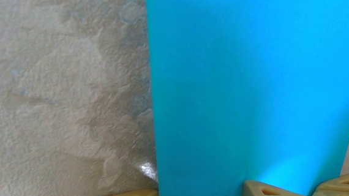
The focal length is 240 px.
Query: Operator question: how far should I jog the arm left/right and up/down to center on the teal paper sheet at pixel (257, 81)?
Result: right 2.1 cm and up 4.4 cm
